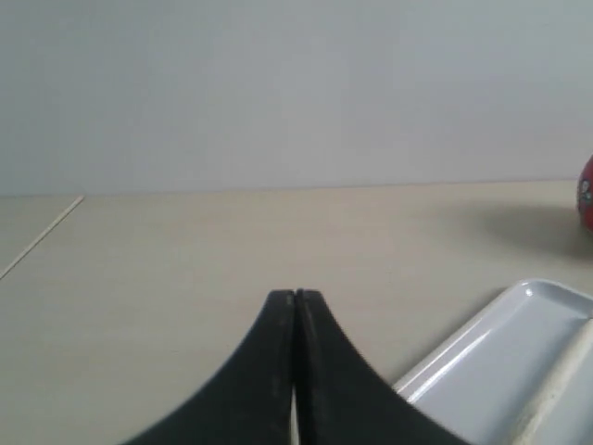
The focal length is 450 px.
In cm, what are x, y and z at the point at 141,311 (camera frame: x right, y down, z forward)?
(-15.4, 10.9, 46.1)

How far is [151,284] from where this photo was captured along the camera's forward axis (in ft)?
1.646

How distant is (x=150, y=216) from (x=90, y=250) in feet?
0.332

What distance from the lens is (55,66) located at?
635mm

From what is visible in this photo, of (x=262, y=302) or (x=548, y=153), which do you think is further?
(x=548, y=153)

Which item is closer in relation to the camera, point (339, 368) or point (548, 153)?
point (339, 368)

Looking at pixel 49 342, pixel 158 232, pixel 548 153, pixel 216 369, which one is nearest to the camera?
pixel 216 369

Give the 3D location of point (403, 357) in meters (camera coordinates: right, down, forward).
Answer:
(0.091, 0.130, 0.385)

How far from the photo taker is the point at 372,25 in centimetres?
59.7

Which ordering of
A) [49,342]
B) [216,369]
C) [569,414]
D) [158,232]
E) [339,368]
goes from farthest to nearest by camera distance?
[158,232]
[49,342]
[216,369]
[569,414]
[339,368]

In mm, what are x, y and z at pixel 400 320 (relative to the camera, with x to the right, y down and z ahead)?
(99, 110, 427)

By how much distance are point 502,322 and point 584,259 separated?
16.2cm

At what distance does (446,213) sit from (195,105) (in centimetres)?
38.1

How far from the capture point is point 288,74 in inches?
24.80

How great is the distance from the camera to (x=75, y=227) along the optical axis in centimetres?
63.5

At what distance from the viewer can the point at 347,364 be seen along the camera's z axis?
0.082 meters

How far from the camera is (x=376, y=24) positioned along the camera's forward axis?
59.6 centimetres

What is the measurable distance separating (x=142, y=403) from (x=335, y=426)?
344 millimetres

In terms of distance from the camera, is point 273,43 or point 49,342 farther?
point 273,43

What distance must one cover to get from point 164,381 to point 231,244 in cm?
21.7

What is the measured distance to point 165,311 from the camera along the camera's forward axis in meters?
0.457

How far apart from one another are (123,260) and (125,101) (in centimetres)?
24.2

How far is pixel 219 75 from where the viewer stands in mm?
634
